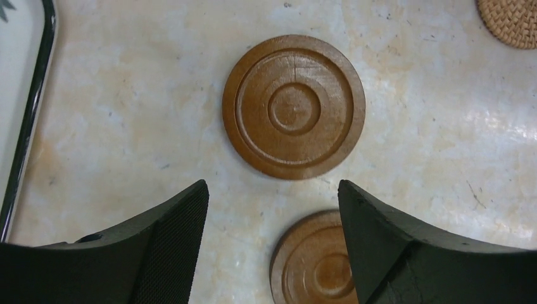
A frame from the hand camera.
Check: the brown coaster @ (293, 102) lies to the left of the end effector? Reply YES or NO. NO
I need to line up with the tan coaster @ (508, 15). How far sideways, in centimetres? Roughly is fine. Close to 20cm right.
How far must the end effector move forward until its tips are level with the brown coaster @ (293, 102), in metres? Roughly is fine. 0.08m in the pointing direction.
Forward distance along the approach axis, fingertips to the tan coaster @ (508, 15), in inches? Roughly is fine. Approximately 6in.
